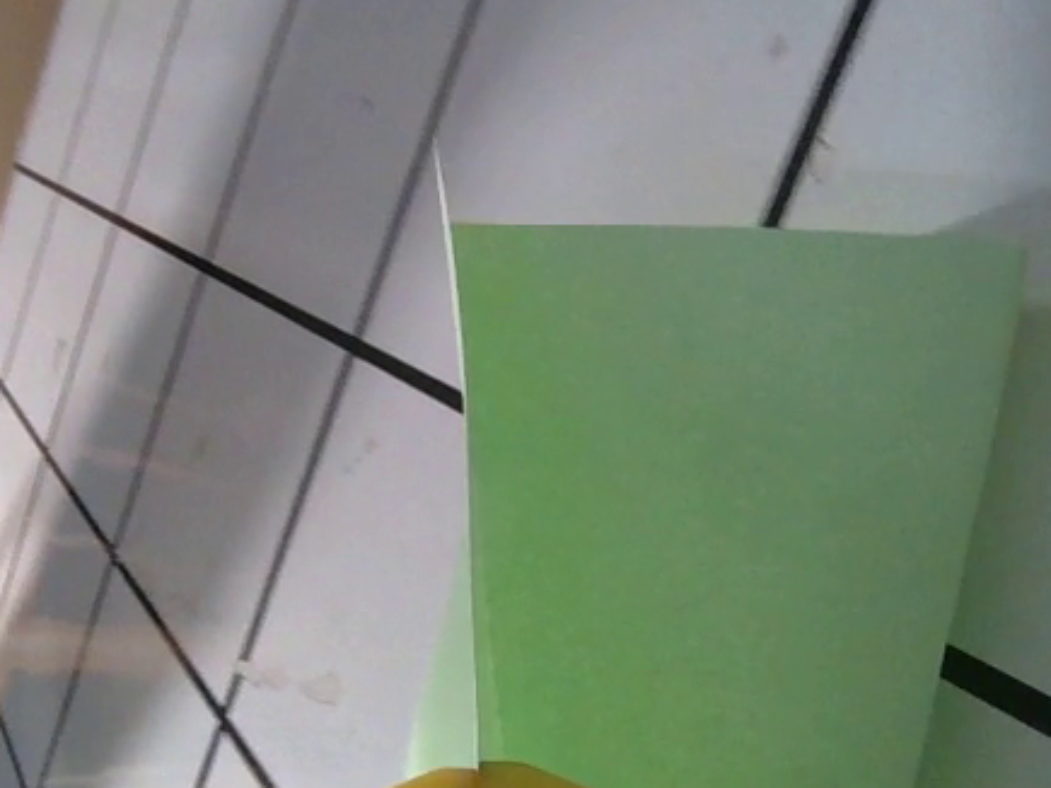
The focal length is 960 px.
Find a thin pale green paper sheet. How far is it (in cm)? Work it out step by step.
Pixel: (733, 426)
Endpoints: (471, 563), (957, 581)
Apparent size = sqrt((957 - 471)^2 + (581 - 563)^2) = 486 px
True size ≈ 6.0 cm
Distance = focal length * true size / apparent size = 960 * 6.0 / 486 = 11.9 cm
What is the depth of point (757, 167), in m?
0.145
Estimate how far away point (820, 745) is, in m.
0.120
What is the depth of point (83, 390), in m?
0.371
